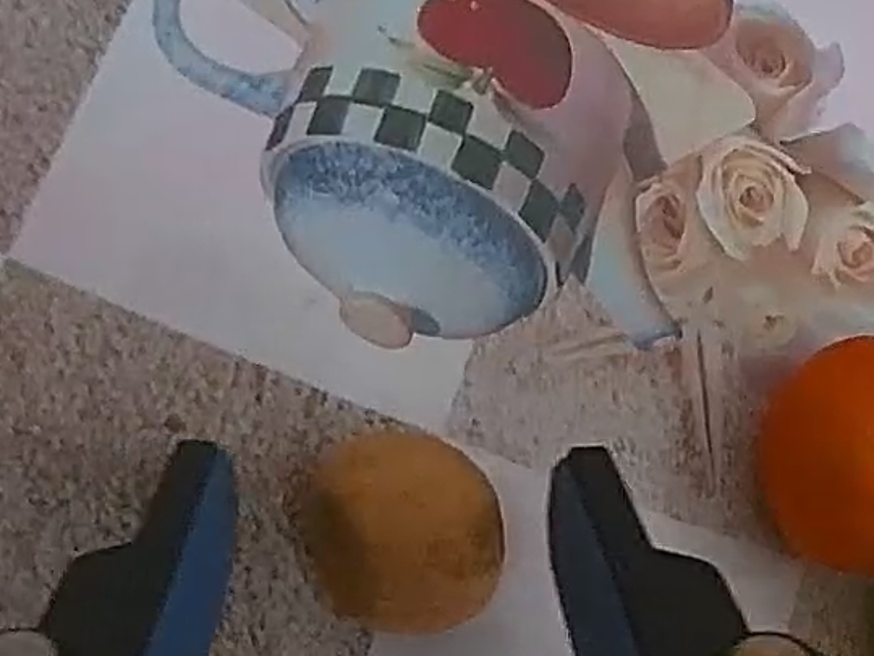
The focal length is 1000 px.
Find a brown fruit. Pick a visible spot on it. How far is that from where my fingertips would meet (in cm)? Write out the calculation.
Where the fingertips would meet: pixel (379, 465), depth: about 13.1 cm
Brown fruit: pixel (397, 553), depth: about 11.4 cm
Ahead = object depth - fingertip depth = 11.4 - 13.1 = -1.7 cm
Right of the fingertips: about 0.2 cm
Down from the fingertips: about 0.7 cm
Straight-line distance = sqrt(ahead^2 + right^2 + down^2) = sqrt((-1.7)^2 + 0.2^2 + 0.7^2) = 1.8 cm
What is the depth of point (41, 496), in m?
0.12
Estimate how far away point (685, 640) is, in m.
0.08
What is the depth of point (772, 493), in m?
0.14
